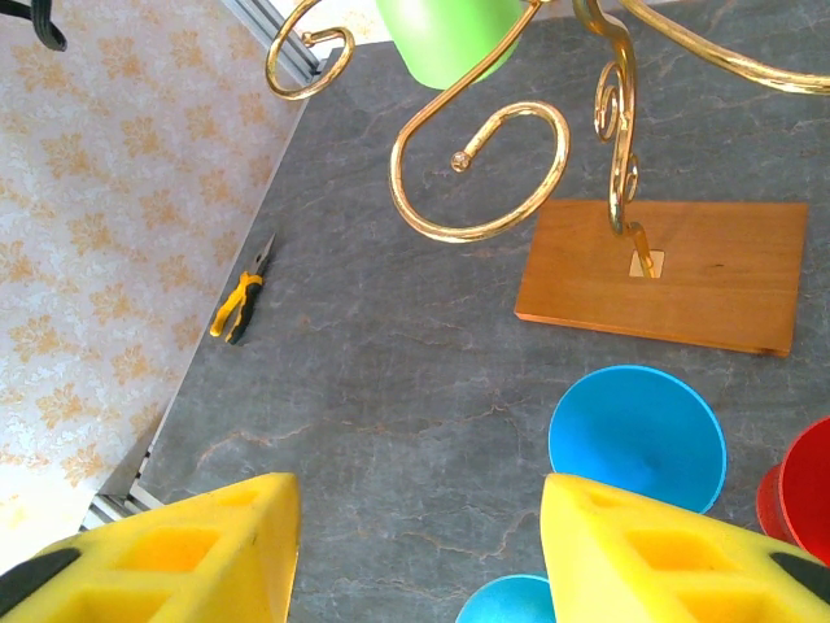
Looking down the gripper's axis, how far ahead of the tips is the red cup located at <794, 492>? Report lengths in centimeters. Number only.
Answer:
10.2
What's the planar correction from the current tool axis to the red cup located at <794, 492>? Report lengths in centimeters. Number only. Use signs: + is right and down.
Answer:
17.2, 10.6
